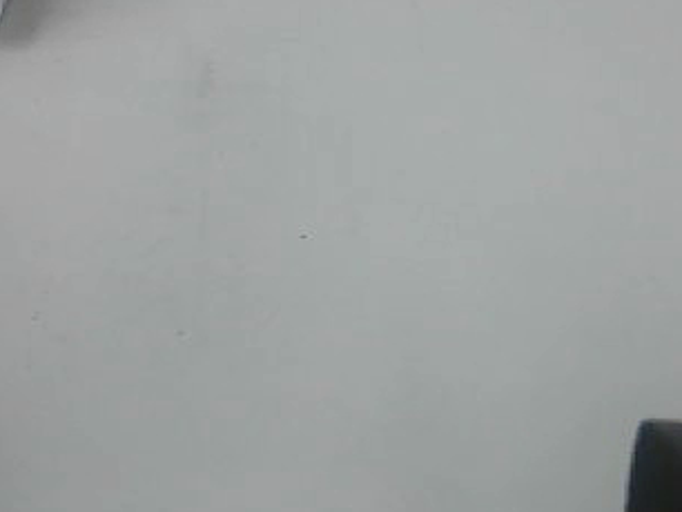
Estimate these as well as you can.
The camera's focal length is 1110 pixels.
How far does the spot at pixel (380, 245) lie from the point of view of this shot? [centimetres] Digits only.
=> 43.4
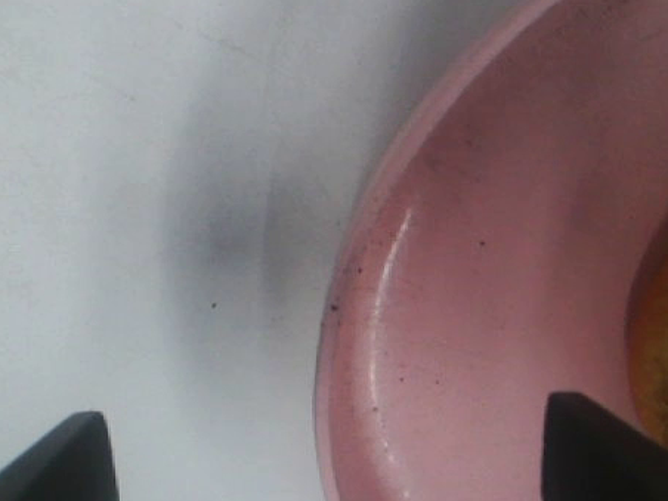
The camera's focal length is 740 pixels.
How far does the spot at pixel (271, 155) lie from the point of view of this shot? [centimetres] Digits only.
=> 15.5
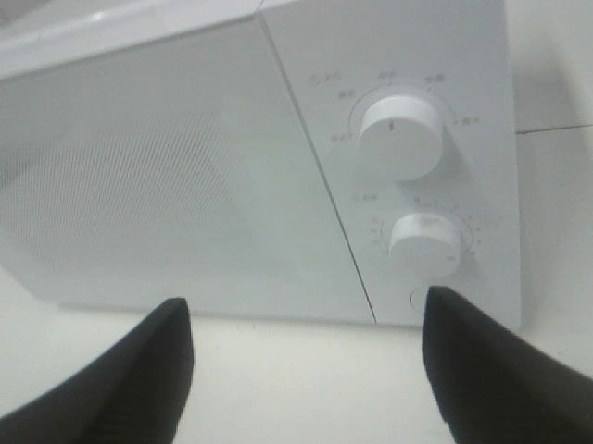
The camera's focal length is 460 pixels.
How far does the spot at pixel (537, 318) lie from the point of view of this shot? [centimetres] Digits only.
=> 31.1
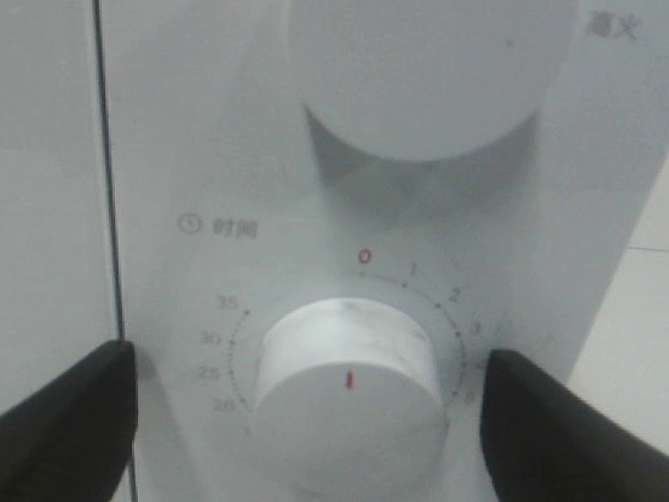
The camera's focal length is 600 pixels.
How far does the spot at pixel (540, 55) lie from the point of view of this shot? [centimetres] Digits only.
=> 7.7
